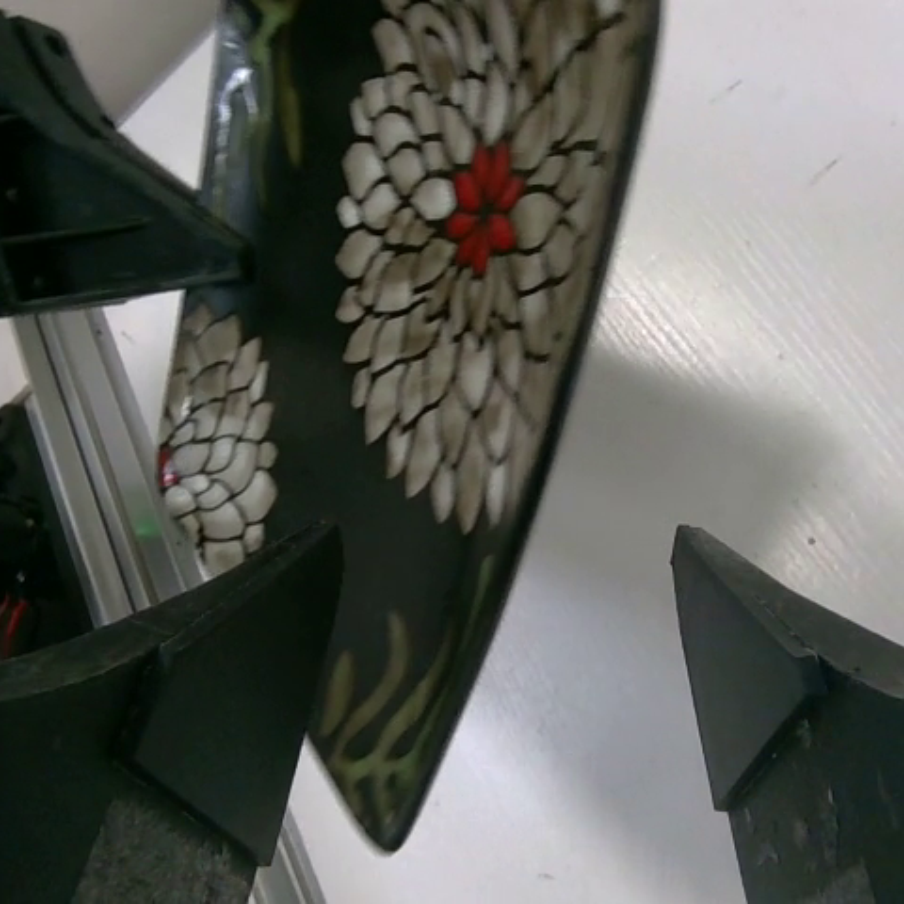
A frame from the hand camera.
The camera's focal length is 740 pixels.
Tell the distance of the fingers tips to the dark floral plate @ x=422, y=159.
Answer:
roughly 9.3 cm
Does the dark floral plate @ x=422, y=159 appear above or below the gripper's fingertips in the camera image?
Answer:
above
